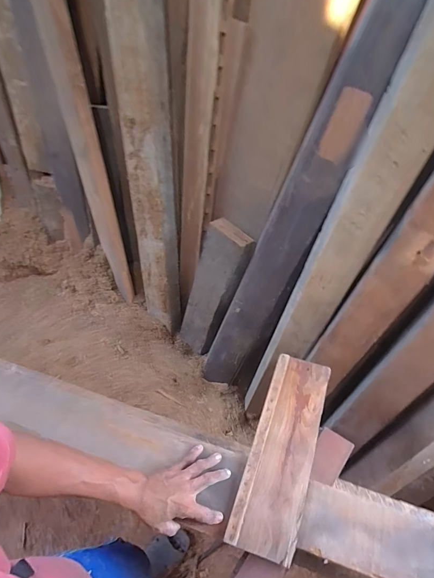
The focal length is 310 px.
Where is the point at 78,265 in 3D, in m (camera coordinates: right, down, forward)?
(-0.544, -0.070, 1.310)

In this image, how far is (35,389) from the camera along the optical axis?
68.4 cm

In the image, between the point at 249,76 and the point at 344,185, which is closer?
the point at 344,185

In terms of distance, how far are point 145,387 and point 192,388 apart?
177 mm

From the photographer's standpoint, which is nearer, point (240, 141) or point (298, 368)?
point (298, 368)

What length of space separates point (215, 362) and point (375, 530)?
2.502 ft

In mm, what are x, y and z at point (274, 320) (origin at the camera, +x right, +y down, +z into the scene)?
(191, 117, 1010)

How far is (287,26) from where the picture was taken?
32.76 inches

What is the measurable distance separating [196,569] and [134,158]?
133.0 cm

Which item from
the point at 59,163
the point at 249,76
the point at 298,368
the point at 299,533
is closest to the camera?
the point at 299,533

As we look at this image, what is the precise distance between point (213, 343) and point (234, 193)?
0.504 meters

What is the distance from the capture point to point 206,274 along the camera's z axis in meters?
1.032

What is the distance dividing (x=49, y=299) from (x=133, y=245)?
0.479 m

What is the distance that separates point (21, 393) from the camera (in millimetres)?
672

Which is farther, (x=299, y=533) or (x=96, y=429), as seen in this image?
(x=96, y=429)

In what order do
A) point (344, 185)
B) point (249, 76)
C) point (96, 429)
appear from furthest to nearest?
point (249, 76) > point (344, 185) > point (96, 429)

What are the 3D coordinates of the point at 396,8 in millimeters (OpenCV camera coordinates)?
(316, -473, 631)

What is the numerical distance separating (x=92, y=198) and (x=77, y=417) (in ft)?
2.643

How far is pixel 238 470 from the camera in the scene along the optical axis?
0.553 meters

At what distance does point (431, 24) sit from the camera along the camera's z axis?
0.608 meters

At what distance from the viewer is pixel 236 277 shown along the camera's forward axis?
99.7 centimetres

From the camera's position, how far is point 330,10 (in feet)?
2.371

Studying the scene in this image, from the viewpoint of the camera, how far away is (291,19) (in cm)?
82.6
